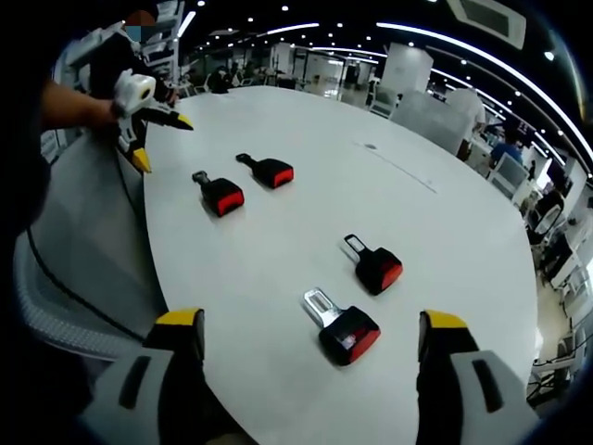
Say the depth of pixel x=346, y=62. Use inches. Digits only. 146.9
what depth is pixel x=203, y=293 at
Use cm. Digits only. 19.3
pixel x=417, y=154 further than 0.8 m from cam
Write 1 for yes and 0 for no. 0
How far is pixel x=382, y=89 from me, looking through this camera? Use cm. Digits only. 276.6
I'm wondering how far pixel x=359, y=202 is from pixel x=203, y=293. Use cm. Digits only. 28.1
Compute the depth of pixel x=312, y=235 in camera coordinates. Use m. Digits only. 0.272
